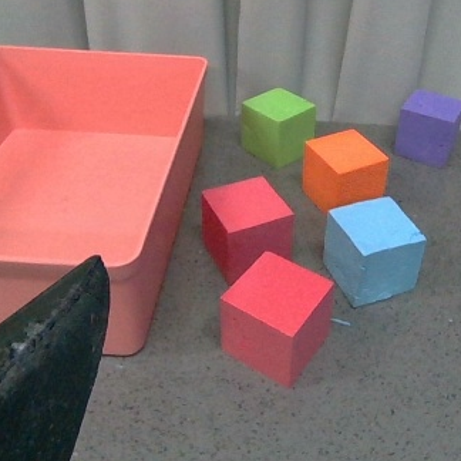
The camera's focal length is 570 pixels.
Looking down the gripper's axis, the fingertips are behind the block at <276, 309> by 20.9 cm.
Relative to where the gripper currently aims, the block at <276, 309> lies 1.8 cm left and 20.5 cm down.
